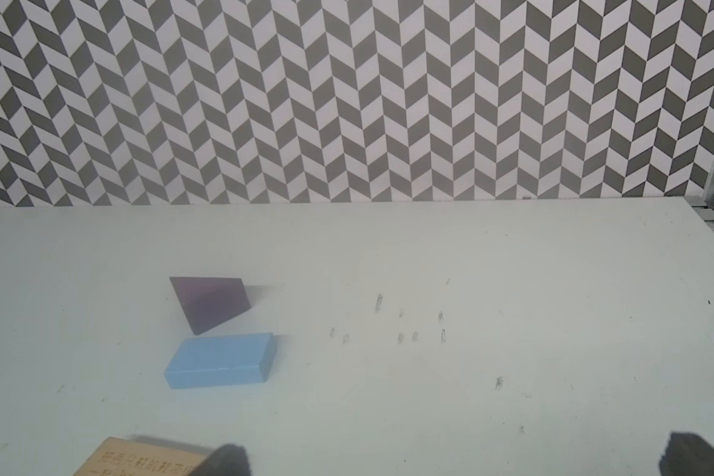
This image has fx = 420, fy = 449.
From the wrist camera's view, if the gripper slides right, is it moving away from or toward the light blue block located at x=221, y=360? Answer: away from
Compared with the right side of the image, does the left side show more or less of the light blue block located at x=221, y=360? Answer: more
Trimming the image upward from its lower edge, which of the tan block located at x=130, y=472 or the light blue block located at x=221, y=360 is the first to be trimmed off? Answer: the tan block
